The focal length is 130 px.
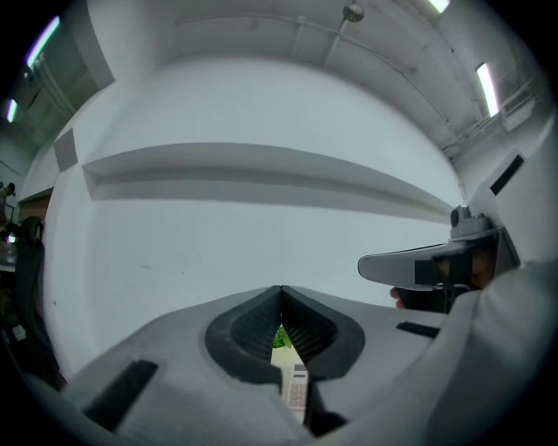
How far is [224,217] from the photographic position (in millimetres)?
488

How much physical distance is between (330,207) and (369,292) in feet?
1.510

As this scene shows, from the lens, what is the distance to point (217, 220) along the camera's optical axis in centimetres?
48.0

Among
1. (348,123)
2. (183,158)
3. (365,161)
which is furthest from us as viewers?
(348,123)

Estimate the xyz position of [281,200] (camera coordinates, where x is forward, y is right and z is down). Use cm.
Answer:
(55.0, 1.2, -8.8)

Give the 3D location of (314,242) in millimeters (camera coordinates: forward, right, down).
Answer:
(530, 149, 88)

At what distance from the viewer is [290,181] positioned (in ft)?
1.913

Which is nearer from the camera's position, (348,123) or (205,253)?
(205,253)

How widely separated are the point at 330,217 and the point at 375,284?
422 millimetres

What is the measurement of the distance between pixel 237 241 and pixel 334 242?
405mm

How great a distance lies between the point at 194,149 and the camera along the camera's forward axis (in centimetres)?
39.7

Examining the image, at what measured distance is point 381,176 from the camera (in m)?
0.545

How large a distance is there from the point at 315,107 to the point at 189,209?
2.580 feet

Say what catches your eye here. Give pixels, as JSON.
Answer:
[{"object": "back-edge potted plant", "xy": [279, 337]}]

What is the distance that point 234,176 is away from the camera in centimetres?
53.7

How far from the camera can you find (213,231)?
18.37 inches

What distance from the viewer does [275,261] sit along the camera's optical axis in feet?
1.577

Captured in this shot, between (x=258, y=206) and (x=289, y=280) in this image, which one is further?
(x=258, y=206)
